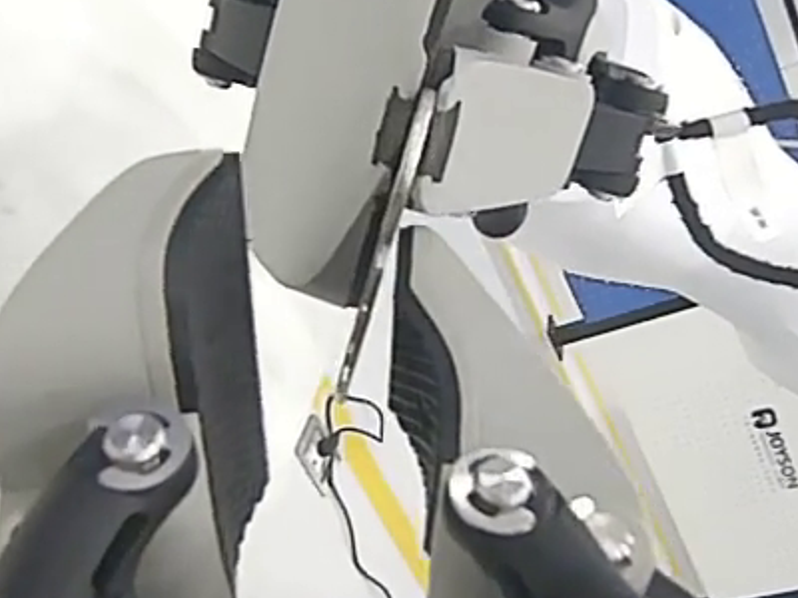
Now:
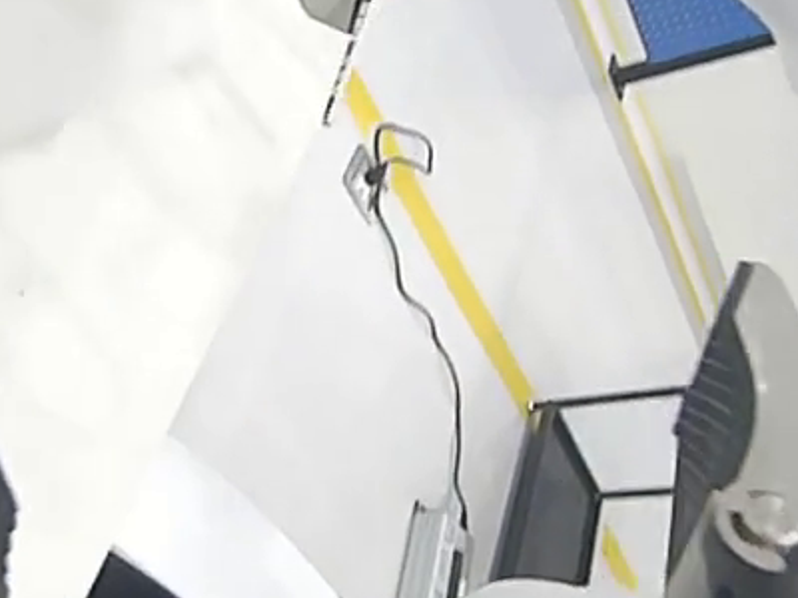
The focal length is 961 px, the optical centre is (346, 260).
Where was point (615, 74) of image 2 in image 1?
[553, 334]
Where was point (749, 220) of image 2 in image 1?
[696, 473]
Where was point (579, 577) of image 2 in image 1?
out of view
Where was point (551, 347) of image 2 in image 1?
out of view
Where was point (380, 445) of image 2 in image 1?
out of view
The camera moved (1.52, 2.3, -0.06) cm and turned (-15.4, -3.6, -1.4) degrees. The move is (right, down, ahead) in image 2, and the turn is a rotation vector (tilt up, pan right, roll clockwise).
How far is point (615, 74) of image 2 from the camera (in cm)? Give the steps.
In image 1: (553, 334)
Lens distortion: small
Corrected for the turn = (553, 334) rotated by (15.4, 3.6, 1.4) degrees = (622, 78)
Disparity in x = 622 - 615 = 7 px, too small to triangulate
Estimated depth: about 353.5 cm
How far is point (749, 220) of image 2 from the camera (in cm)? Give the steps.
In image 1: (696, 473)
Lens distortion: small
Corrected for the turn = (696, 473) rotated by (15.4, 3.6, 1.4) degrees = (755, 222)
Disparity in x = 755 - 749 = 6 px, too small to triangulate
Estimated depth: about 400.5 cm
